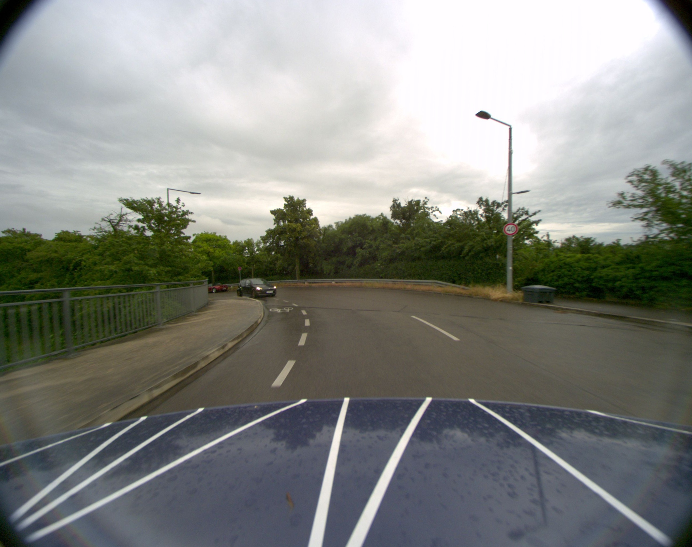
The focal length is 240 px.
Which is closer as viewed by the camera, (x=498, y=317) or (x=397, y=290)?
(x=498, y=317)

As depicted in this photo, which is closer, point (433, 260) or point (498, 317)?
point (498, 317)

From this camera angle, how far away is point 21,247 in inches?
662

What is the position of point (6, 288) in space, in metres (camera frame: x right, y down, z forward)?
(-23.36, 0.84, 16.63)

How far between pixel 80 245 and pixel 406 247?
2243 centimetres

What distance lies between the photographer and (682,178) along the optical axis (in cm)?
781

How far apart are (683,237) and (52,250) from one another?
29192 mm

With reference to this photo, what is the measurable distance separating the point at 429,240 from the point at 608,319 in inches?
531

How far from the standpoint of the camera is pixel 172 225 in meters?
12.3

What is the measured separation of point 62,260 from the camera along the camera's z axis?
47.5ft

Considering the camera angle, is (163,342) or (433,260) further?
(433,260)

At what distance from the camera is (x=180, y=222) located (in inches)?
534

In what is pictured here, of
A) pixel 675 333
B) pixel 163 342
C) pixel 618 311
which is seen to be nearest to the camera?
pixel 163 342

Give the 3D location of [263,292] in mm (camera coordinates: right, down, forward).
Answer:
(-5894, 1115, 17159)

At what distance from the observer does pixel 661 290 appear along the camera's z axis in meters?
8.20

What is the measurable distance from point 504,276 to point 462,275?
2.86 m

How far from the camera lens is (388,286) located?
19828 mm

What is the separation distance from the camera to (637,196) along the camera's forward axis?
9.05m

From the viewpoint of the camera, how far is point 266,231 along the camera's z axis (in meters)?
28.3

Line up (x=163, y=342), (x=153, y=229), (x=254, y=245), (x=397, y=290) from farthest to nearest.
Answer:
(x=254, y=245) → (x=397, y=290) → (x=153, y=229) → (x=163, y=342)

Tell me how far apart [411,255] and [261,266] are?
795 inches

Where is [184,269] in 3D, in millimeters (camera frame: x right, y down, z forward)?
(-9440, -398, 14115)

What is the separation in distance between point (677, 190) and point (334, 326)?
12290mm
